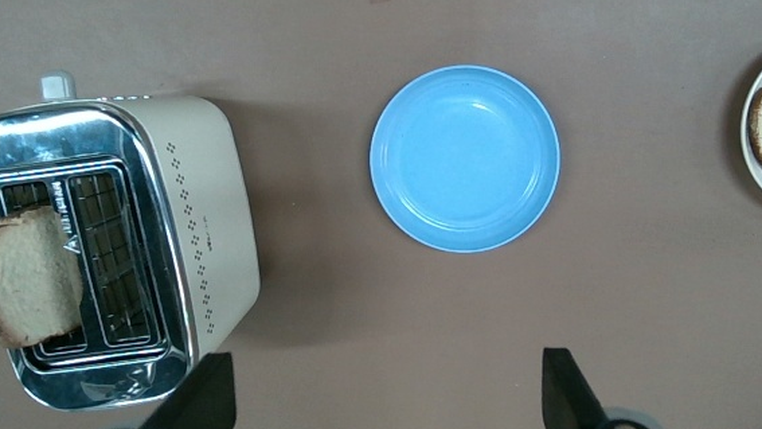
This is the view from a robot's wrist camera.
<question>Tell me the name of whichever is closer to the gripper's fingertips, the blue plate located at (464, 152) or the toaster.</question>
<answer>the toaster</answer>
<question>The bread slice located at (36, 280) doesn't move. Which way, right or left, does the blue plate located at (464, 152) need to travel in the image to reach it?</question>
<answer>left</answer>
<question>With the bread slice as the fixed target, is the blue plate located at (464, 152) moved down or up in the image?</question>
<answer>down</answer>
